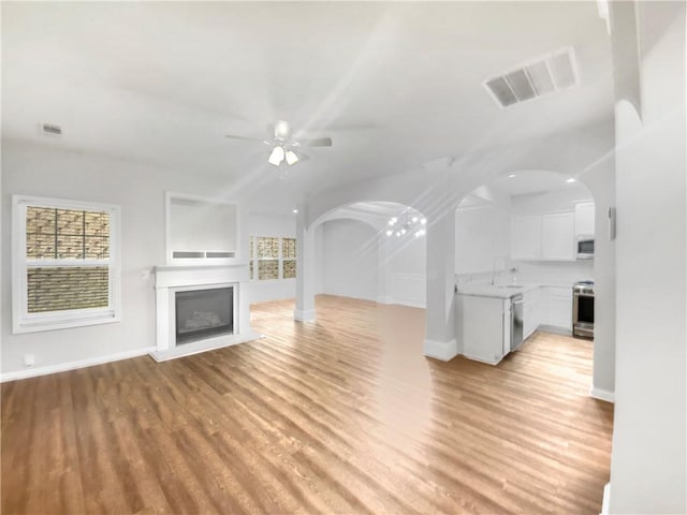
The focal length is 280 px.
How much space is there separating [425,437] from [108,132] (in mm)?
4284

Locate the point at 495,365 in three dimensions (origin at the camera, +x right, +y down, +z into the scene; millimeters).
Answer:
(1978, 1405, 3602)

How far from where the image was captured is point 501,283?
5695 millimetres

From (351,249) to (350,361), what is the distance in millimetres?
5898

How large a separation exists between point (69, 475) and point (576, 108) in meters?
4.81

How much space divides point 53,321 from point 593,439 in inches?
227

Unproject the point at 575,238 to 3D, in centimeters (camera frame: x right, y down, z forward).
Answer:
(419, -34, 498)

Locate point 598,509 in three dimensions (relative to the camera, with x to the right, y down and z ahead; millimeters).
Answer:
(1446, 1427, 1568)

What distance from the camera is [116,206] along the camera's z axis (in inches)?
152

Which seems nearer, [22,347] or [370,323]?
[22,347]

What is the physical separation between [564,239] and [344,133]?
4.72 m

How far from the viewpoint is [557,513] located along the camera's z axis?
154 centimetres

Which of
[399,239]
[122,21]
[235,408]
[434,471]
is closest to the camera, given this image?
[122,21]

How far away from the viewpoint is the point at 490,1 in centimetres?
143

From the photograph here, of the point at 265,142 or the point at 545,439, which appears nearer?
the point at 545,439

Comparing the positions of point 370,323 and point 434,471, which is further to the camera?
point 370,323

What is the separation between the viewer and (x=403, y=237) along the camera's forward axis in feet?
26.6

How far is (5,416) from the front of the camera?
2486 mm

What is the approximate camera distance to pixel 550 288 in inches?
207

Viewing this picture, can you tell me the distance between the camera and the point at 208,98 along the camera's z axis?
2328 mm

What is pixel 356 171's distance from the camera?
432 centimetres

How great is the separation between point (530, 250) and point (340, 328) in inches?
161

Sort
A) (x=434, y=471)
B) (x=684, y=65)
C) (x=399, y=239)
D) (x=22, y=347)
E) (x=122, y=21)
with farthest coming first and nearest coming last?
(x=399, y=239) → (x=22, y=347) → (x=434, y=471) → (x=122, y=21) → (x=684, y=65)
